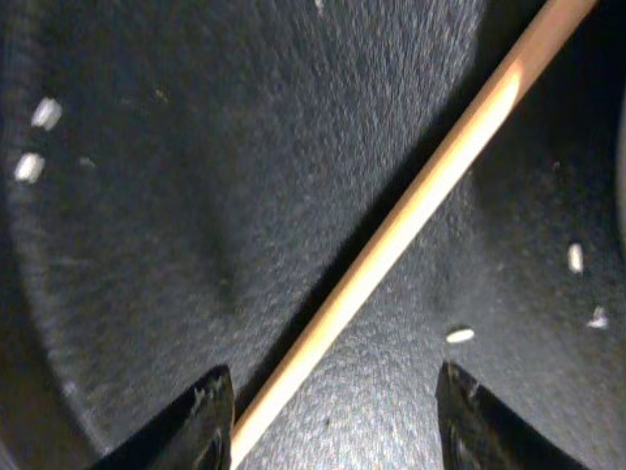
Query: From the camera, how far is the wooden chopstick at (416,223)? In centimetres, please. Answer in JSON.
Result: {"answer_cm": 9}
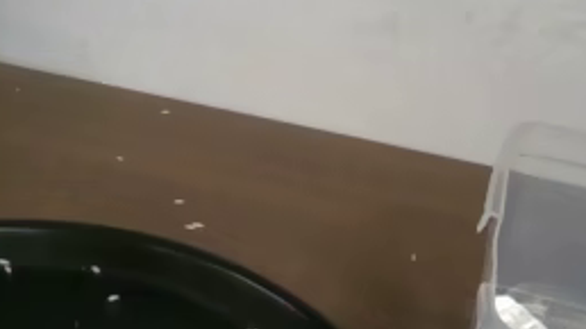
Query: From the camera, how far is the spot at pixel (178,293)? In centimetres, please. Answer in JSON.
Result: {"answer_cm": 39}
